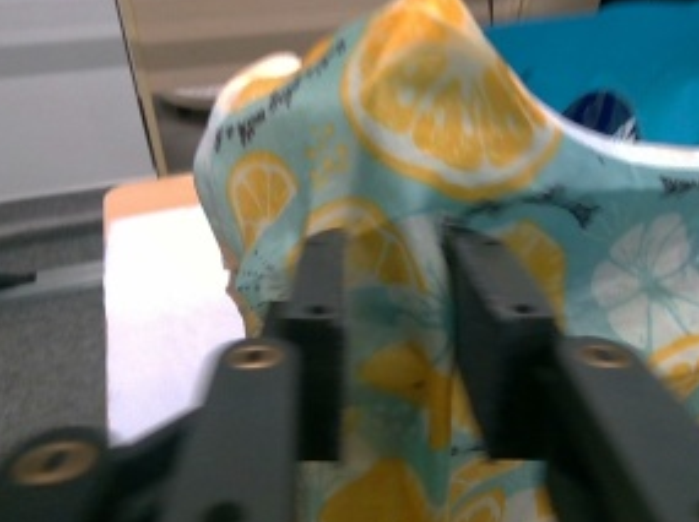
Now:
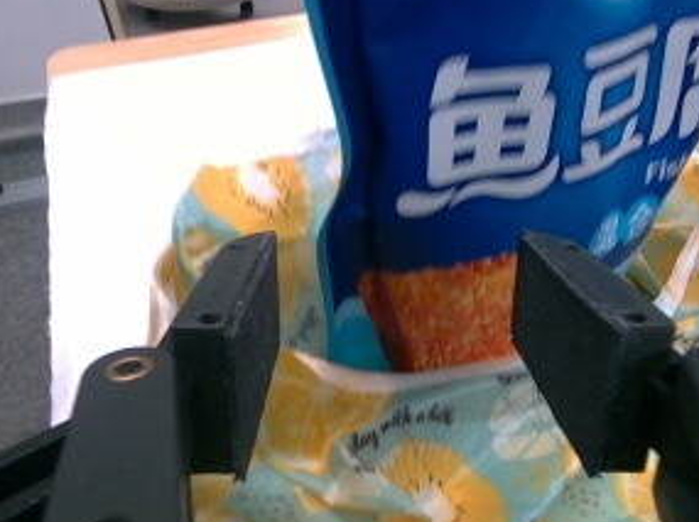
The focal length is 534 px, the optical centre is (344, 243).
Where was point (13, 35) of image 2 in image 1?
[58, 136]
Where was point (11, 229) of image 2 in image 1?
[40, 317]
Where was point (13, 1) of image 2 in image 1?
[62, 107]
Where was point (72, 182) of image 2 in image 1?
[127, 328]
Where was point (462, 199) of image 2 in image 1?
moved
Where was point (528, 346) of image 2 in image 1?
on the gripper
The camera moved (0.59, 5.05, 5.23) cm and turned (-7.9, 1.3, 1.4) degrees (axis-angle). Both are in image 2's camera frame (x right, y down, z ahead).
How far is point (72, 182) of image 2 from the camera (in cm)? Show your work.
Match in image 1: (127, 328)
Lens distortion: small
Without the rotation = (127, 328) rotated by (7.9, -1.3, -1.4) degrees = (117, 259)
Parallax in y = 259 - 182 = 77 px
Pixels from centre = 259 - 243 = 16 px
Depth = (focal length * move down - pixels from centre * move ahead) / parallax = (534 * 5.05 - 16 * 5.23) / 77 = (2696.7 - 83.68) / 77 = 2613.02 / 77 = 33.9 cm
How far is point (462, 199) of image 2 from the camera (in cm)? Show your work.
Match in image 1: it moved, so can't triangulate
Depth by eye ≈ 14.2 cm
